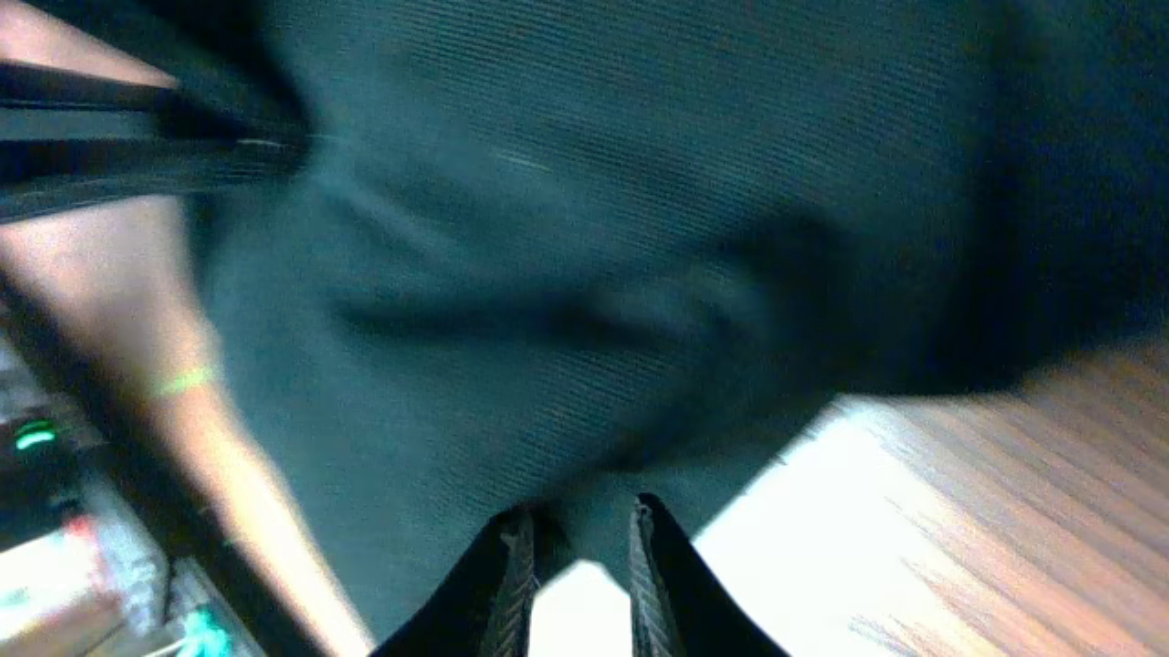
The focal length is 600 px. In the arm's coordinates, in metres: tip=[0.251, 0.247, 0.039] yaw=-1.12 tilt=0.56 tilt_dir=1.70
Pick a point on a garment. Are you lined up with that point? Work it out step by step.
Garment: pixel (647, 219)
Going straight down, the gripper lands at: (680, 440)
Offset right in the image ~ -0.010 m
Offset up in the image ~ 0.048 m
Image right, in the arm's axes = (cos(yaw), sin(yaw)) = (cos(-1.12), sin(-1.12)) = (0.436, -0.900)
Image up, in the arm's axes = (-sin(yaw), cos(yaw)) = (0.900, 0.436)
Move = offset right * image right + offset up * image up = -0.010 * (0.436, -0.900) + 0.048 * (0.900, 0.436) = (0.039, 0.030) m
Target = tip + move = (0.251, 0.247) + (0.039, 0.030) = (0.290, 0.277) m
Distance to move = sqrt(0.039**2 + 0.030**2) = 0.049 m
Lined up (within 0.02 m)? 0.049 >= 0.02, so no
